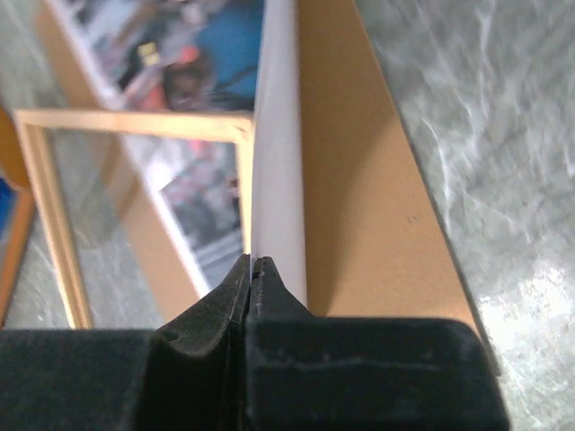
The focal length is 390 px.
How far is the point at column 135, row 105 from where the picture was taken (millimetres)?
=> 329 millimetres
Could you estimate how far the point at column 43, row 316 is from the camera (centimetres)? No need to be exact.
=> 62 centimetres
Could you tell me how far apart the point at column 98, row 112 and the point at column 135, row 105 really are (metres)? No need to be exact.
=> 0.03 metres
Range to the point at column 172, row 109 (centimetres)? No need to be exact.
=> 31 centimetres
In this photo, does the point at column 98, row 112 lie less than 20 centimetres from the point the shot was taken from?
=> no
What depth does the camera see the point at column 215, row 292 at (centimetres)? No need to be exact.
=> 10 centimetres
